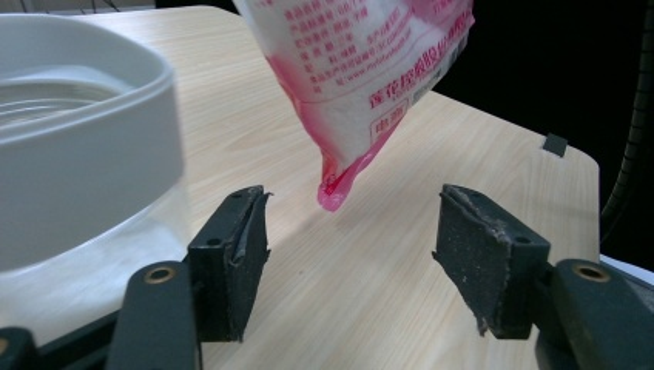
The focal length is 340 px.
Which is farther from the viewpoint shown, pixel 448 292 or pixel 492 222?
pixel 448 292

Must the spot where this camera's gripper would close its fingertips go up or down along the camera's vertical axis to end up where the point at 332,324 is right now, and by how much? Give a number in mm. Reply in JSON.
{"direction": "down", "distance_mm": 59}

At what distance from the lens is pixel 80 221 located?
0.289ft

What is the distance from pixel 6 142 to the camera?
69mm

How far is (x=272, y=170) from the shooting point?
0.243 m

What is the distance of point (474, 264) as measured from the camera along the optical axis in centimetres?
8.4

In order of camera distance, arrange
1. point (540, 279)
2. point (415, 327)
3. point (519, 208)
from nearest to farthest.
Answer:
point (540, 279) → point (415, 327) → point (519, 208)

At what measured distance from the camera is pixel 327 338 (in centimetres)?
15.5

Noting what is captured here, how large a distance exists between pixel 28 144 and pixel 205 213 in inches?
5.09

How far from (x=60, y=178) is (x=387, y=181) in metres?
0.211

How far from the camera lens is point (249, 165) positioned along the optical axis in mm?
242

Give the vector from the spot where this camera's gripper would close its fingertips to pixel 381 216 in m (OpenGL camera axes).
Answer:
(0.027, -0.014, -0.114)

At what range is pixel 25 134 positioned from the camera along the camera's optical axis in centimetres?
7.1

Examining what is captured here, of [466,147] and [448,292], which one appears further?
[466,147]

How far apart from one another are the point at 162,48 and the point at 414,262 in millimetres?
359

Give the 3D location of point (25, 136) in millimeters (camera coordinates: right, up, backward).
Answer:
(-64, 10, -71)

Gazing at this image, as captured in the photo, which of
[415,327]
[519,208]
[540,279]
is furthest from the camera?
[519,208]

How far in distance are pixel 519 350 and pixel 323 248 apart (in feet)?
0.371

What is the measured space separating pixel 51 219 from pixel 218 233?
0.045 m

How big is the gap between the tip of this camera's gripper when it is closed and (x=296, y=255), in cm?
8.5

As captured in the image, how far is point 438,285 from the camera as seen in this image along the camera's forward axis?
7.49 inches

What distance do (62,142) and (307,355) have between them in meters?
0.122

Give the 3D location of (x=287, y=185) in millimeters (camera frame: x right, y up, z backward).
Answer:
(-27, 0, -233)

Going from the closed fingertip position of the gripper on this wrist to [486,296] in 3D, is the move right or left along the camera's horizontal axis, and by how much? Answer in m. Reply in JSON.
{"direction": "right", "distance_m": 0.028}

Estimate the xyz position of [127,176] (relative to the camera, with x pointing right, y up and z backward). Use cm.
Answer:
(-5.7, 0.3, -9.5)

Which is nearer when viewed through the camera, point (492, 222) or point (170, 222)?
point (492, 222)

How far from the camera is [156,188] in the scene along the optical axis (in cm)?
10.8
